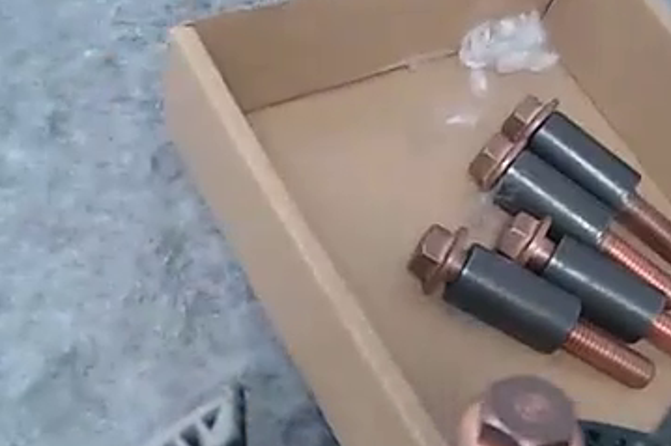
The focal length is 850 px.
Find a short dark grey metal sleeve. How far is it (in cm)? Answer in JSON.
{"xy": [494, 290], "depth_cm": 21.6}
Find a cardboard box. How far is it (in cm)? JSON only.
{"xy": [328, 118], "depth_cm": 24.4}
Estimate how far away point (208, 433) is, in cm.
12.0
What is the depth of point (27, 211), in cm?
20.8
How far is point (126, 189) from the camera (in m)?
0.218
